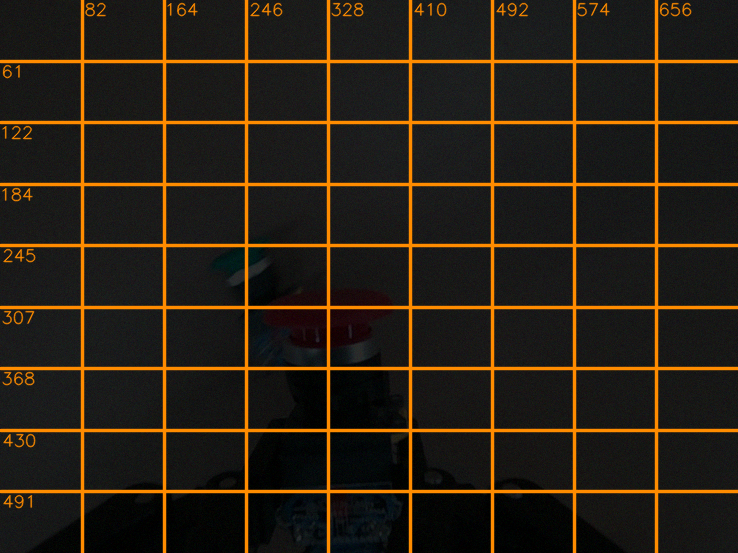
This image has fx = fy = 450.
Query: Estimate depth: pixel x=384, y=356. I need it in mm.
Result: Approximately 308 mm.
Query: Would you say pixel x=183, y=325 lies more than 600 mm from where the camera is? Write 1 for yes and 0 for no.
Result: 0
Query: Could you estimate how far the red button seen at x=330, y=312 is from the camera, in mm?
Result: Approximately 133 mm.
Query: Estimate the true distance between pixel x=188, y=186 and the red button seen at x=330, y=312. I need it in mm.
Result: Approximately 198 mm.
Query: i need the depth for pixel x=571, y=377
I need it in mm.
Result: Approximately 312 mm.
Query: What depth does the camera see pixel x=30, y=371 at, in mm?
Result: Approximately 308 mm.
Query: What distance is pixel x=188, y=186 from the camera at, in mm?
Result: Approximately 285 mm.
